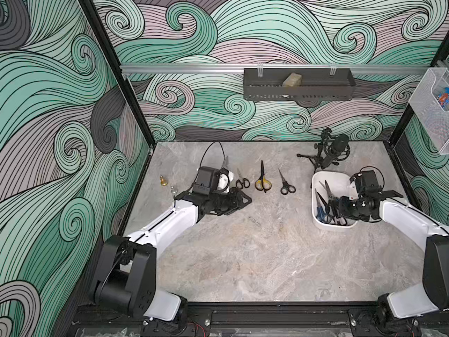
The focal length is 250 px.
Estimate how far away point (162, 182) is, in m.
1.07
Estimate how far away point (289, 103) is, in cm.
114.3
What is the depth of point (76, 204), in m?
0.78
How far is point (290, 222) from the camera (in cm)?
96.9
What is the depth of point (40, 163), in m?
0.65
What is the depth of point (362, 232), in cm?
93.8
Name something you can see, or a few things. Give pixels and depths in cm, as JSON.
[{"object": "small black scissors", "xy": [241, 182], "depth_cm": 108.7}, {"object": "yellow black handled scissors", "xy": [262, 183], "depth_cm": 107.0}, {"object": "blue red small packet", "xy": [444, 98], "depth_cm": 85.9}, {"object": "beige sponge block", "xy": [293, 79], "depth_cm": 93.6}]
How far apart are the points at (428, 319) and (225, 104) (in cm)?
104.9
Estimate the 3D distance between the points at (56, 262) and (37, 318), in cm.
13.2
